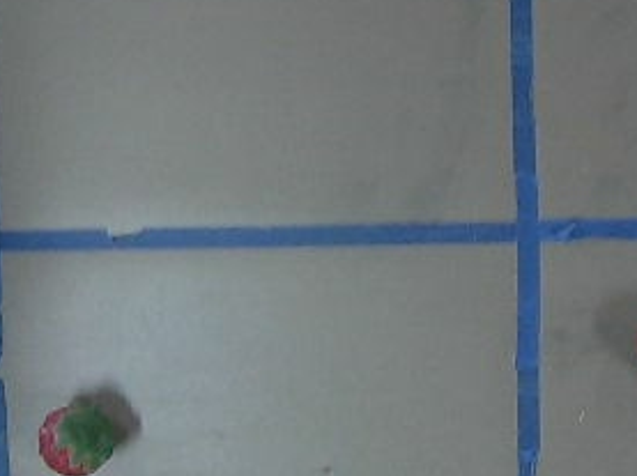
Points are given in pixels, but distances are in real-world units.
Please determine how far apart point (72, 451) and point (316, 463) are. Round it.
~11cm
Please determine how far apart point (619, 120) and point (619, 28) are. Round it.
~4cm
Please determine how far apart point (74, 281) and point (249, 311) are. Round it.
~8cm
camera to point (74, 281) distance pls
Round it.
~50cm
distance from camera to point (619, 28)? Round it.
~46cm
please estimate depth for point (325, 141)
Round it.
~48cm
If I'm looking through this camera, how far away is point (72, 451)? Round it.
~48cm
what depth is point (316, 463) at
Round it.
~50cm
